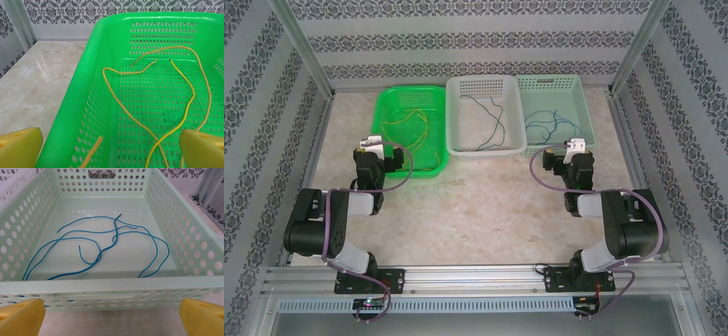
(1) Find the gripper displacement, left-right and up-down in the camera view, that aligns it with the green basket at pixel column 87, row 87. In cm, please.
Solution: left 2.4 cm and up 0.7 cm
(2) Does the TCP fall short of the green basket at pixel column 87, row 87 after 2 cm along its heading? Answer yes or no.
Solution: yes
